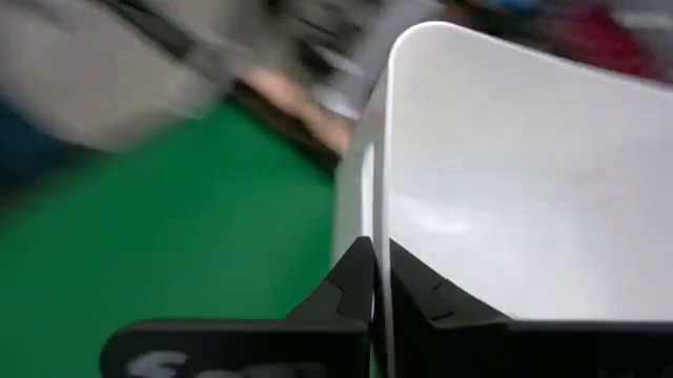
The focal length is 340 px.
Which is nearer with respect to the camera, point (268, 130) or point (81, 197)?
point (81, 197)

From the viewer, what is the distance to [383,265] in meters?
0.086

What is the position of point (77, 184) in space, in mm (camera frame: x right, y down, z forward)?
(-305, -7, 393)

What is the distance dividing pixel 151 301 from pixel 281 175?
0.896ft

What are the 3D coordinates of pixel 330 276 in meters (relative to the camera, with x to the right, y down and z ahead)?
(-0.002, 0.019, 0.075)

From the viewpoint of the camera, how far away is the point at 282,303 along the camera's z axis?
42.9cm

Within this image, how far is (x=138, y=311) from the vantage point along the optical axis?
0.345 metres

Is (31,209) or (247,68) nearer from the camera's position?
(31,209)

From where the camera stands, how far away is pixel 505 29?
0.520 meters

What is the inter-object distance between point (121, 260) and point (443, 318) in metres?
0.404

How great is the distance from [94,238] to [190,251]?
0.329 feet

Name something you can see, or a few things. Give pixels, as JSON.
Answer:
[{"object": "wall", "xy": [366, 194]}]

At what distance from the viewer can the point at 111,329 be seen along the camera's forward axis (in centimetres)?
32.6

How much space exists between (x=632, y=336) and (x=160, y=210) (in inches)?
18.32

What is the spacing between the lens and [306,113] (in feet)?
2.114

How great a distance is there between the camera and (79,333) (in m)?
0.312

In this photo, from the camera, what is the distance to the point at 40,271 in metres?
0.326

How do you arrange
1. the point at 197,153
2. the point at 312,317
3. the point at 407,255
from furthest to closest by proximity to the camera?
the point at 197,153 → the point at 407,255 → the point at 312,317
